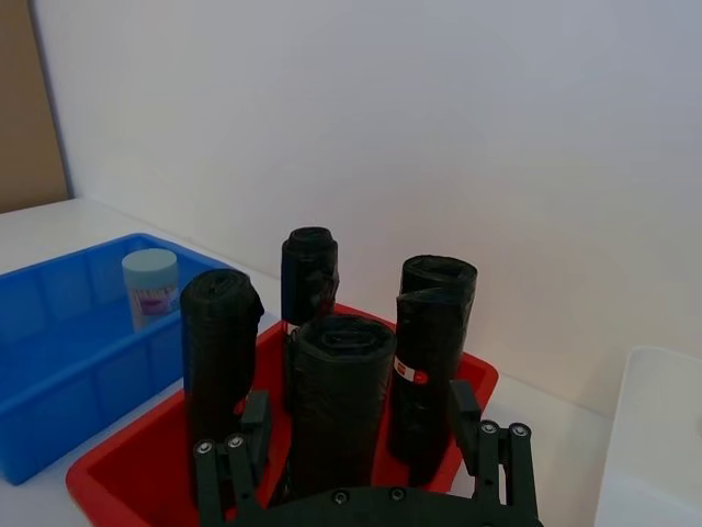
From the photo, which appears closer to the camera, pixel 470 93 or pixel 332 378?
pixel 332 378

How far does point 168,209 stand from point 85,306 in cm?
23.3

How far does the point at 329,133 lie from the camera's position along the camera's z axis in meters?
0.45

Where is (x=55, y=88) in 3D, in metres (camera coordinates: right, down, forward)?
(-0.475, -0.283, 0.690)

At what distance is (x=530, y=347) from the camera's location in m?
0.41

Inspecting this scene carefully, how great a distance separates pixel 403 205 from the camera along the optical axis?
0.44 m

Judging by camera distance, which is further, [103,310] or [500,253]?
[103,310]

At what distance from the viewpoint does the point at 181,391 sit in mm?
286

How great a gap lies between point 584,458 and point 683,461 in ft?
0.22

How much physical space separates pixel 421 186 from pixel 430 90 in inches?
3.40

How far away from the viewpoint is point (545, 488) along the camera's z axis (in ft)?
1.06

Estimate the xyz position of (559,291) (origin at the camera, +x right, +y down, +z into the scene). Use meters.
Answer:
(0.187, 0.024, 0.382)

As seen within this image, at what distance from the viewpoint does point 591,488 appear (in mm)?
323

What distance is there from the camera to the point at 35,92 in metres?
0.68

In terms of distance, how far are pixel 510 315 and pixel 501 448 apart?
0.29 meters

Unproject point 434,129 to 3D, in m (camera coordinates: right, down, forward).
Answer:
(0.077, -0.122, 0.391)

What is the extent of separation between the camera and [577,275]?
369mm

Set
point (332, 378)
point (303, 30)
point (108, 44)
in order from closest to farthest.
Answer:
point (332, 378) → point (303, 30) → point (108, 44)

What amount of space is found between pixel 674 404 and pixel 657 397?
0.034 feet

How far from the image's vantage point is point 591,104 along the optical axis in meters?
0.32

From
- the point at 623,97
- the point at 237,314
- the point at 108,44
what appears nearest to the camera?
the point at 237,314

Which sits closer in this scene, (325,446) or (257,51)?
(325,446)

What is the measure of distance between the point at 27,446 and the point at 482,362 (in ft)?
1.07
